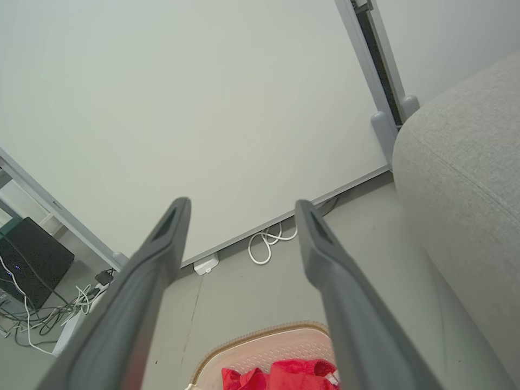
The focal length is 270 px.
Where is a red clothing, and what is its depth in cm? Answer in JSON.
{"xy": [298, 374], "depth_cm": 44.6}
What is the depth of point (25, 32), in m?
0.606
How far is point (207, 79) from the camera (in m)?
0.660
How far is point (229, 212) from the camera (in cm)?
86.9
